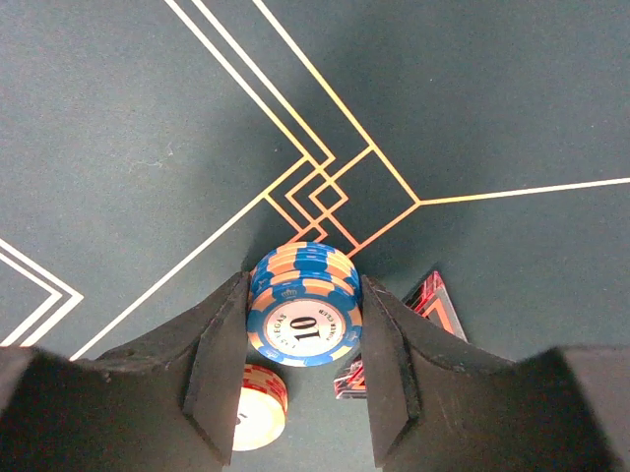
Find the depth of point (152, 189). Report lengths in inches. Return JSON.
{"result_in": 5.2}

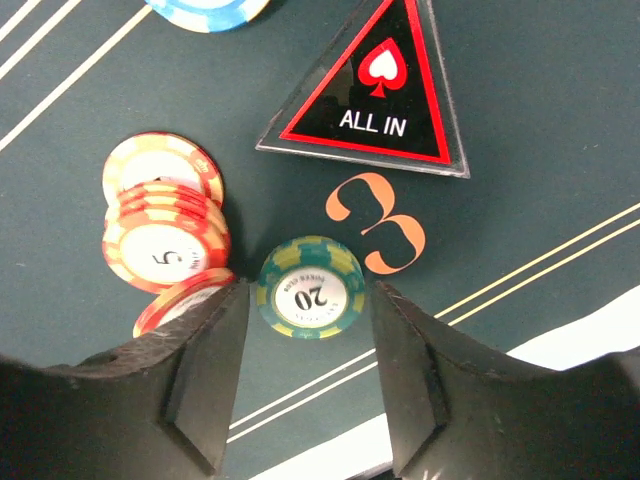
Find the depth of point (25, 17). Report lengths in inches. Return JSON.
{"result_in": 4.4}

